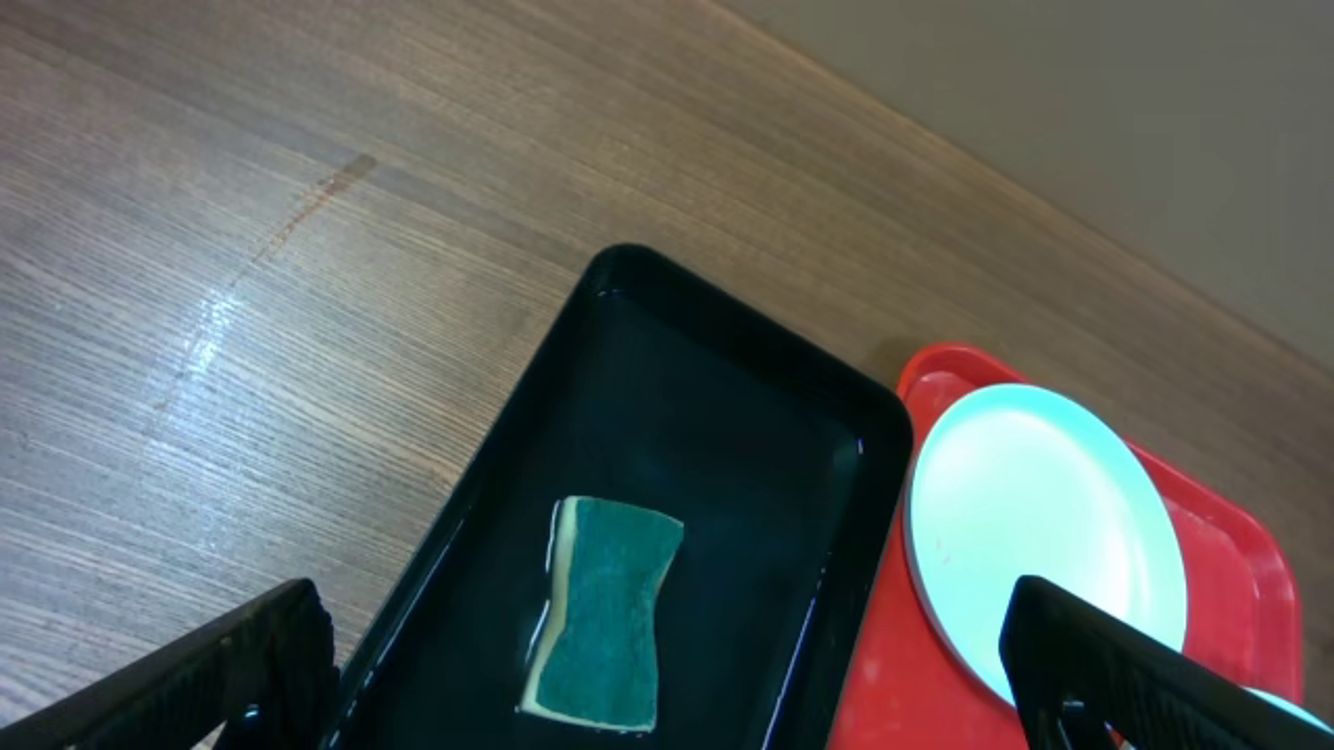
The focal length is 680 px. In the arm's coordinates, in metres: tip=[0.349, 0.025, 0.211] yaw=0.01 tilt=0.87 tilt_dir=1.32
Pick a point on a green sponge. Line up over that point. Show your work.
Green sponge: at (590, 688)
Spot straight below the gripper: (514, 634)
Offset right in the image ≈ 0.029 m
Offset up in the image ≈ -0.020 m
Image right, in the arm's axes = (cos(yaw), sin(yaw)) = (cos(0.01), sin(0.01)) = (1.000, 0.010)
Image up, in the arm's axes = (-sin(yaw), cos(yaw)) = (-0.010, 1.000)
Move = offset right * image right + offset up * image up = 0.029 * (1.000, 0.010) + (-0.020) * (-0.010, 1.000) = (0.029, -0.020) m
New position = tip + move = (0.349, 0.025) + (0.029, -0.020) = (0.378, 0.005) m
Length of the move = sqrt(0.029^2 + (-0.020)^2) = 0.035 m
Lined up before the move (within 0.02 m)? 0.035 >= 0.02, so no
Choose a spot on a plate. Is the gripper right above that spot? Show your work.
Plate: at (1034, 503)
Spot straight below the gripper: (514, 634)
Offset right in the image ≈ 0.296 m
Offset up in the image ≈ 0.075 m
Image right, in the arm's axes = (cos(yaw), sin(yaw)) = (cos(0.01), sin(0.01)) = (1.000, 0.010)
Image up, in the arm's axes = (-sin(yaw), cos(yaw)) = (-0.010, 1.000)
Move = offset right * image right + offset up * image up = 0.296 * (1.000, 0.010) + 0.075 * (-0.010, 1.000) = (0.295, 0.078) m
New position = tip + move = (0.349, 0.025) + (0.295, 0.078) = (0.644, 0.103) m
Length of the move = sqrt(0.295^2 + 0.078^2) = 0.305 m
Lined up (within 0.02 m)? 0.305 >= 0.02, so no
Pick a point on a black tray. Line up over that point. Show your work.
Black tray: at (682, 413)
Spot straight below the gripper: (514, 634)
Offset right in the image ≈ 0.076 m
Offset up in the image ≈ 0.108 m
Image right, in the arm's axes = (cos(yaw), sin(yaw)) = (cos(0.01), sin(0.01)) = (1.000, 0.010)
Image up, in the arm's axes = (-sin(yaw), cos(yaw)) = (-0.010, 1.000)
Move = offset right * image right + offset up * image up = 0.076 * (1.000, 0.010) + 0.108 * (-0.010, 1.000) = (0.075, 0.109) m
New position = tip + move = (0.349, 0.025) + (0.075, 0.109) = (0.424, 0.134) m
Length of the move = sqrt(0.075^2 + 0.109^2) = 0.132 m
Lined up before the move (within 0.02 m)? 0.132 >= 0.02, so no
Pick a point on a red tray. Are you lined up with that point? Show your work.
Red tray: at (913, 705)
Spot straight below the gripper: (514, 634)
Offset right in the image ≈ 0.200 m
Offset up in the image ≈ -0.032 m
Image right, in the arm's axes = (cos(yaw), sin(yaw)) = (cos(0.01), sin(0.01)) = (1.000, 0.010)
Image up, in the arm's axes = (-sin(yaw), cos(yaw)) = (-0.010, 1.000)
Move = offset right * image right + offset up * image up = 0.200 * (1.000, 0.010) + (-0.032) * (-0.010, 1.000) = (0.200, -0.030) m
New position = tip + move = (0.349, 0.025) + (0.200, -0.030) = (0.549, -0.005) m
Length of the move = sqrt(0.200^2 + (-0.030)^2) = 0.202 m
Lined up (within 0.02 m)? 0.202 >= 0.02, so no
